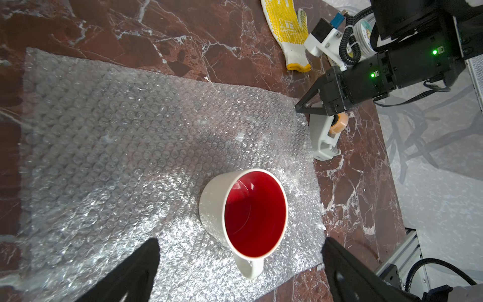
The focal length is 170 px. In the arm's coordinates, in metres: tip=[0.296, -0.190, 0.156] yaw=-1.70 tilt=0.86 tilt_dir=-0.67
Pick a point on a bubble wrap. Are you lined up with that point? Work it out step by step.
Bubble wrap: pixel (117, 144)
Where the gripper would land if lowered vertically: (182, 216)
Gap right in the picture: about -0.078 m
Gap up in the picture: about 0.079 m
Picture right, in the arm's axes = (cos(yaw), sin(yaw)) = (cos(-1.70), sin(-1.70)) = (-0.129, -0.992)
Picture up, in the arm's axes = (-sin(yaw), cos(yaw)) = (0.992, -0.129)
Move = gap right * picture right + gap up * picture up = -0.078 * (-0.129, -0.992) + 0.079 * (0.992, -0.129) = (0.088, 0.067) m
New position = tip + move = (0.296, -0.190) + (0.088, 0.067) = (0.384, -0.123) m
Length of the move = sqrt(0.088^2 + 0.067^2) = 0.111 m
Lined up (within 0.02 m)? 0.111 >= 0.02, so no
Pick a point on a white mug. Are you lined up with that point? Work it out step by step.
White mug: pixel (245, 209)
Where the gripper would land if lowered vertically: (182, 216)
Gap right in the picture: about 0.089 m
Gap up in the picture: about 0.006 m
Picture right, in the arm's axes = (cos(yaw), sin(yaw)) = (cos(-1.70), sin(-1.70)) = (-0.129, -0.992)
Picture up, in the arm's axes = (-sin(yaw), cos(yaw)) = (0.992, -0.129)
Move = gap right * picture right + gap up * picture up = 0.089 * (-0.129, -0.992) + 0.006 * (0.992, -0.129) = (-0.006, -0.089) m
New position = tip + move = (0.296, -0.190) + (-0.006, -0.089) = (0.290, -0.279) m
Length of the move = sqrt((-0.006)^2 + (-0.089)^2) = 0.089 m
Lined up (within 0.02 m)? 0.089 >= 0.02, so no
